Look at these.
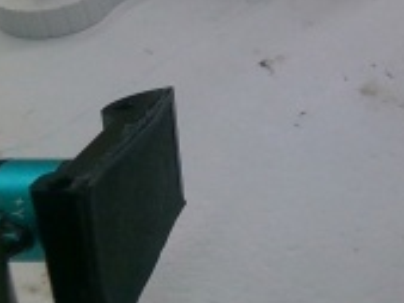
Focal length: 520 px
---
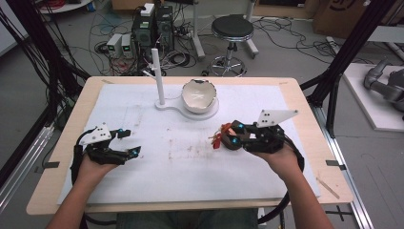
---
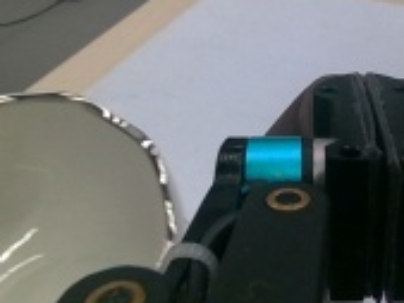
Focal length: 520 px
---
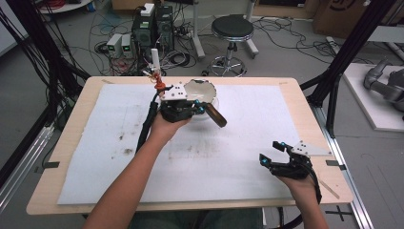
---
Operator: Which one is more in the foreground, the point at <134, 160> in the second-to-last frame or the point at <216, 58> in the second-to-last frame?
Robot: The point at <134, 160> in the second-to-last frame
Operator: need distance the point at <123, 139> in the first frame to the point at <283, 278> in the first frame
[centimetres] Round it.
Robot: 10 centimeters
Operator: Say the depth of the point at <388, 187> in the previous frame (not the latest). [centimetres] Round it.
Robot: 8 centimeters
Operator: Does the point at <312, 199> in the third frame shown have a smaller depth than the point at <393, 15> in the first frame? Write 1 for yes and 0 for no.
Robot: 1
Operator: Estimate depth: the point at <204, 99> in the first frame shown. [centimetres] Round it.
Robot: 23 centimeters
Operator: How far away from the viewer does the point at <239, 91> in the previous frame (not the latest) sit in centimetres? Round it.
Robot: 40 centimeters
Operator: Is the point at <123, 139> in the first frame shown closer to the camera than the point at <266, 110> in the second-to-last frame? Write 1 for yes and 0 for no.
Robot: 1
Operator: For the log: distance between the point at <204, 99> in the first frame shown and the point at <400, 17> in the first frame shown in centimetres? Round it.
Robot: 12 centimeters
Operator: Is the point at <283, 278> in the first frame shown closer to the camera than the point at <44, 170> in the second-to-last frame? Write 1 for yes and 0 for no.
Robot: 1
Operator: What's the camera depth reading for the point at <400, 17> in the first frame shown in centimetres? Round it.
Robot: 26 centimeters
